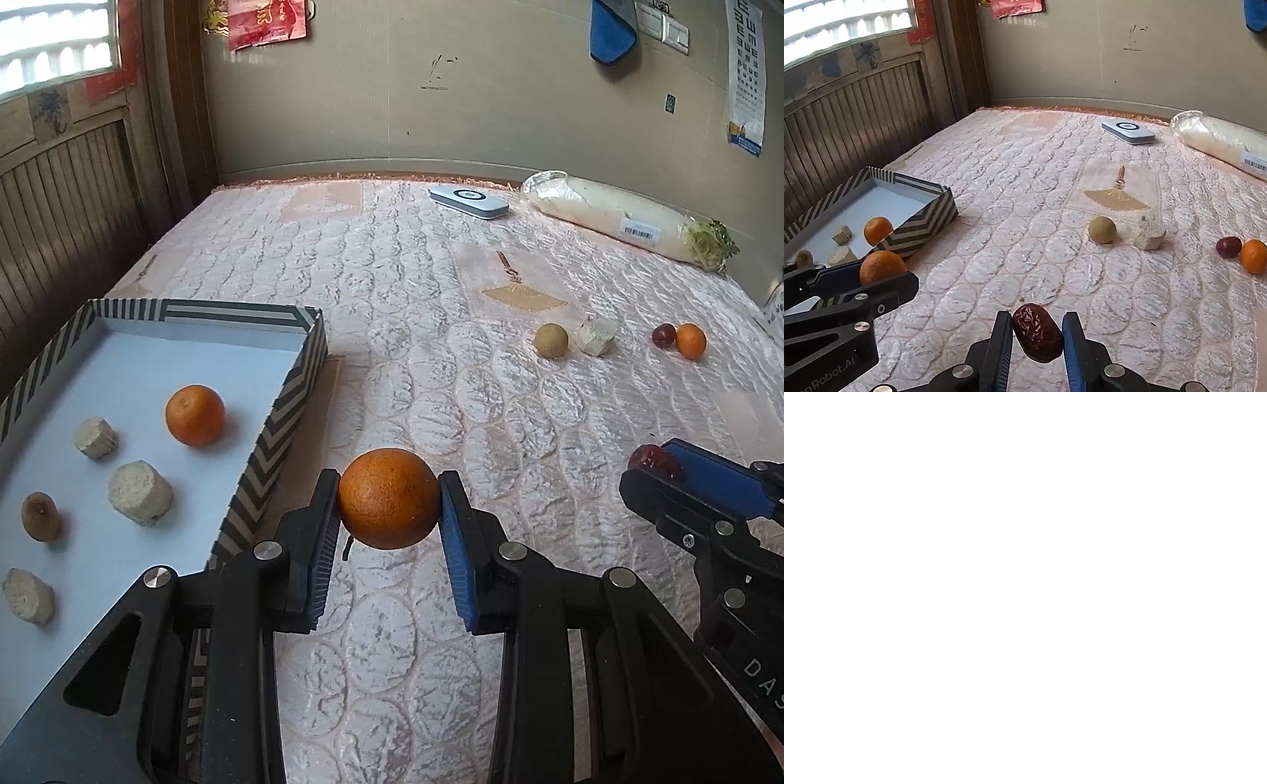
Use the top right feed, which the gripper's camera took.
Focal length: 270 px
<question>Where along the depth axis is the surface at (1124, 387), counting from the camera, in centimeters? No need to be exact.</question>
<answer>6 cm</answer>
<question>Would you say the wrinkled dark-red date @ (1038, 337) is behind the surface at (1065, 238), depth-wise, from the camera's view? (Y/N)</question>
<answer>N</answer>
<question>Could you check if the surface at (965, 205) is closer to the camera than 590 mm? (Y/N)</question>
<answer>Y</answer>
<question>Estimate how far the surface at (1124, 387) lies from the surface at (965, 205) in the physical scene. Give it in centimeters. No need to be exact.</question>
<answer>27 cm</answer>
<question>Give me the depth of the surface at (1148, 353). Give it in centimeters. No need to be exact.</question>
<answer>14 cm</answer>
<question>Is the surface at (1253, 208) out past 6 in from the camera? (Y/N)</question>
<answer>Y</answer>
